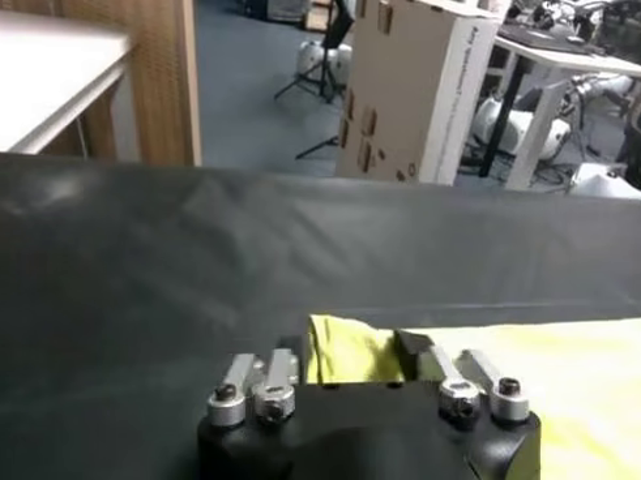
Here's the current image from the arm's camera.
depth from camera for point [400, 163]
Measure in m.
Looks like 1.185 m.
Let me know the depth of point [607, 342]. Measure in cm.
Point [607, 342] sits about 24.8 cm away.
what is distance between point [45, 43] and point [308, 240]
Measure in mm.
It's about 615 mm.
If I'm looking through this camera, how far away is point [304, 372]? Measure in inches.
Around 8.3 in.
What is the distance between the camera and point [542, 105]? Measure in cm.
It's about 129.0 cm away.
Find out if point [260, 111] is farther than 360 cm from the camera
No.
